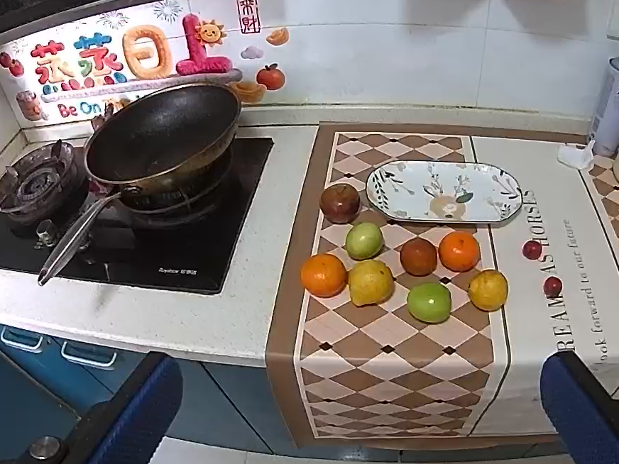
Numbering them 1 and 2 from the left in this photo, which gets number 1, the yellow lemon located at x=370, y=283 or the black wok located at x=162, y=141?
[A] the yellow lemon
[B] the black wok

[B] the black wok

Sweeping sideways from the photo's centre, which direction gets you to the edge without ever passing the spray can located at x=618, y=103, left or right?
[A] right
[B] left

[B] left

If I put my fingers on the left side of the spray can located at x=618, y=103, from the camera's view, are they between the spray can located at x=618, y=103 and the black wok located at x=162, y=141?
[A] no
[B] yes

[B] yes

If the photo were a map with north at the top, would the yellow lemon located at x=370, y=283 be north of the black wok located at x=162, y=141?
[A] yes
[B] no

[B] no

